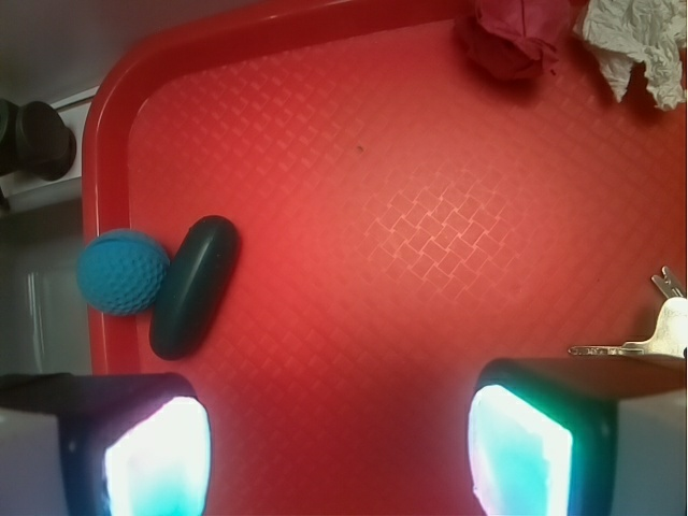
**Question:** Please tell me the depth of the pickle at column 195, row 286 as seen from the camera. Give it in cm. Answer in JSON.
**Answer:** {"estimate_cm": 16.2}

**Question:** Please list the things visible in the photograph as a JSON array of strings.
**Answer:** ["red tray", "blue dimpled ball", "dark green elongated object", "crumpled red paper", "crumpled white paper", "metal keys", "gripper fingers"]

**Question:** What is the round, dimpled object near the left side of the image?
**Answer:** A blue ball

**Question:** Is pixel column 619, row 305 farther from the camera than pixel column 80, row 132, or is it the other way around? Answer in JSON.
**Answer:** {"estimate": "pixel column 80, row 132"}

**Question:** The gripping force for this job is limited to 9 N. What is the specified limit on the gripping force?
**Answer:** 9 N

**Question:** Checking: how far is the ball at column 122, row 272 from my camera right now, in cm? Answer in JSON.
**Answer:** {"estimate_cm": 15.7}

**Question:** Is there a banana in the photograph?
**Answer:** No, there is not.

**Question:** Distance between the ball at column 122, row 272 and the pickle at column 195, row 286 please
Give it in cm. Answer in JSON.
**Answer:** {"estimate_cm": 3.3}

